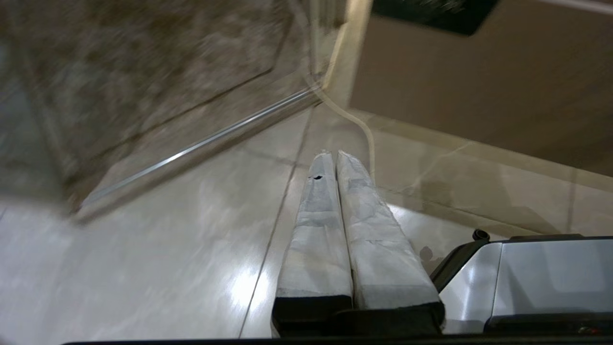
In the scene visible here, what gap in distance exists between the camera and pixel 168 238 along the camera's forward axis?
0.643m

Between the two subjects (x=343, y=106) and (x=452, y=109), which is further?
(x=343, y=106)

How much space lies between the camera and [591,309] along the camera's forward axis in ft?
1.217

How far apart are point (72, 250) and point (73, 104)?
324mm

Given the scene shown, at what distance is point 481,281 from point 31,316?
31.26 inches

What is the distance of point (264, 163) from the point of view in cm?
67.5

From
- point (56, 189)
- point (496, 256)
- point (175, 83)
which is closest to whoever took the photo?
point (496, 256)

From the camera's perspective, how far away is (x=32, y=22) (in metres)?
0.764

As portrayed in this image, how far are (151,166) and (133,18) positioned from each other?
0.391m

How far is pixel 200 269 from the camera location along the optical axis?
626mm

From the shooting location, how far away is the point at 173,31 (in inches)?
29.25

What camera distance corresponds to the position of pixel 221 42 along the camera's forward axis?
0.732m

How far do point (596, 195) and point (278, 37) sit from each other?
2.495ft

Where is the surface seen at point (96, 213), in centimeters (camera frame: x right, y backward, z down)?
(-42.9, -65.4, 7.4)

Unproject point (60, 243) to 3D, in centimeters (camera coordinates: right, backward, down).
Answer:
(-49.8, -64.7, 13.4)

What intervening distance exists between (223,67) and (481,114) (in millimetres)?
540

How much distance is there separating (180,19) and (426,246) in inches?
29.88

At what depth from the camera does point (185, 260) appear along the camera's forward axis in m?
0.631

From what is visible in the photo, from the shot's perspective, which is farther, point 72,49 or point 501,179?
point 72,49

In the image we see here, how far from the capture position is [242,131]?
2.182 feet

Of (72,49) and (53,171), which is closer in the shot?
(53,171)

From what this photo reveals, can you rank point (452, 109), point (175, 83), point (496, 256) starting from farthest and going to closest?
1. point (175, 83)
2. point (452, 109)
3. point (496, 256)

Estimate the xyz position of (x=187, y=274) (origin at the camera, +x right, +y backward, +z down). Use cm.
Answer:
(-23.0, -62.5, 19.2)
